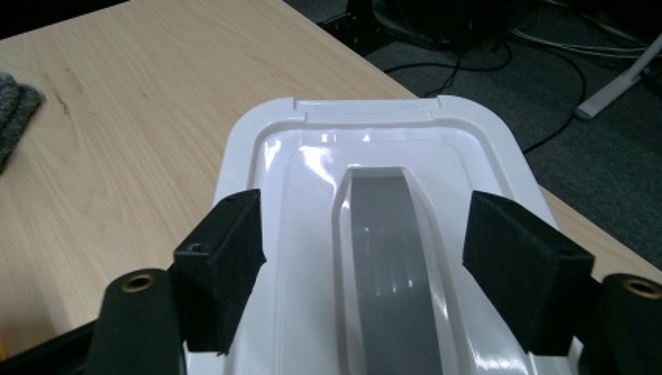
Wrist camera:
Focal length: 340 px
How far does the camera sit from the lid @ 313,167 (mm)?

190 millimeters

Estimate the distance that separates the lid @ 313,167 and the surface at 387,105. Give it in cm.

6.7 centimeters

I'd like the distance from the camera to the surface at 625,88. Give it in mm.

1461 millimeters

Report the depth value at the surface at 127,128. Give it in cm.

37.8 centimeters

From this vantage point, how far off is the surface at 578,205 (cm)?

117.9 centimeters

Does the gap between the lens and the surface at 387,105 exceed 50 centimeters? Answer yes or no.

no

